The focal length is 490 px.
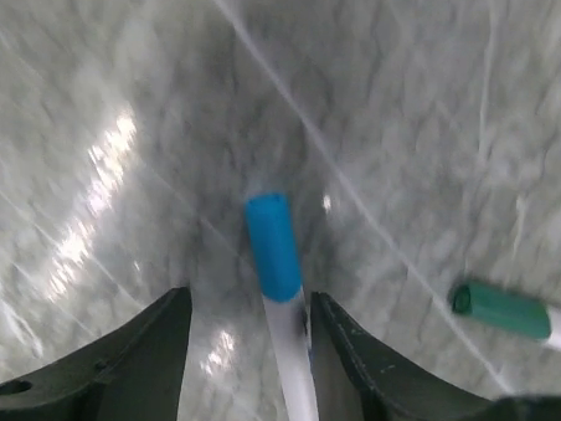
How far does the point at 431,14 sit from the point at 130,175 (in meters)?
0.091

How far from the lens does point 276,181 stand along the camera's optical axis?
14.2 cm

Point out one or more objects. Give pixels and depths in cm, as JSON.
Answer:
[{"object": "blue cap", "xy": [273, 246], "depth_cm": 13.9}, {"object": "green-capped pen", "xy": [500, 309], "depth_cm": 15.4}]

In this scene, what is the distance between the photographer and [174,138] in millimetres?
135

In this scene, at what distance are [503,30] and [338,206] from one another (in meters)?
0.064

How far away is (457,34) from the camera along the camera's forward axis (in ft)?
0.435

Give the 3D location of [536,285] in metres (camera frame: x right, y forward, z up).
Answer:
(0.085, 0.162, -0.025)

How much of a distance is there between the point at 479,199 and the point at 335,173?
4.6 centimetres

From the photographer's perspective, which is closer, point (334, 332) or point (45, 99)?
point (334, 332)

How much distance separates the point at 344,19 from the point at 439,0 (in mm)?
25

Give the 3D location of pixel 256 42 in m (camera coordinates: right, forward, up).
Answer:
(-0.006, 0.129, 0.043)

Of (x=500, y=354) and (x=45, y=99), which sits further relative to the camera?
(x=500, y=354)

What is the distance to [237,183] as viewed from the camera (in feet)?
0.461

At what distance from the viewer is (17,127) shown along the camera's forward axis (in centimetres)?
13.0

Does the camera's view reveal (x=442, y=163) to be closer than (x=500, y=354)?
Yes

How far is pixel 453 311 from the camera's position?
16.0 centimetres

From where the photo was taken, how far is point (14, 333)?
0.150 meters

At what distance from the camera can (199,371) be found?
0.529ft
